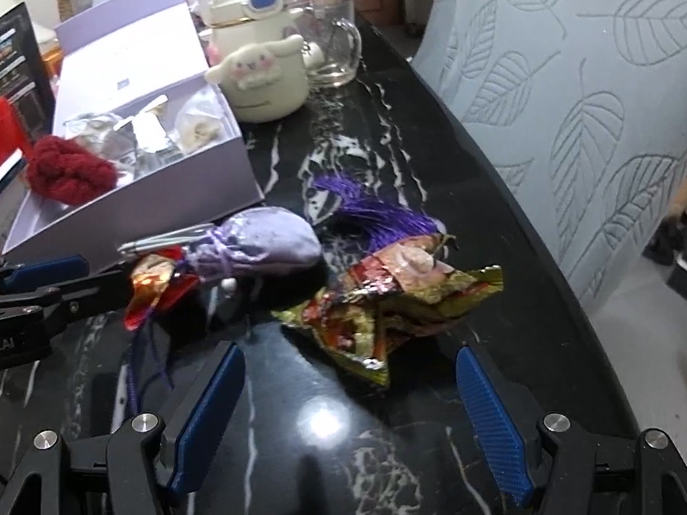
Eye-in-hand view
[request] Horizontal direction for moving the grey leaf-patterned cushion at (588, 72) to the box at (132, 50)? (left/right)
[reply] left
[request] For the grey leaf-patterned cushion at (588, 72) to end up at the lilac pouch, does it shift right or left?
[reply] left
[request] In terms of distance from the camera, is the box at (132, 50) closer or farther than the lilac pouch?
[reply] farther
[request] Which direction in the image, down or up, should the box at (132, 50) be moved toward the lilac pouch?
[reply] down
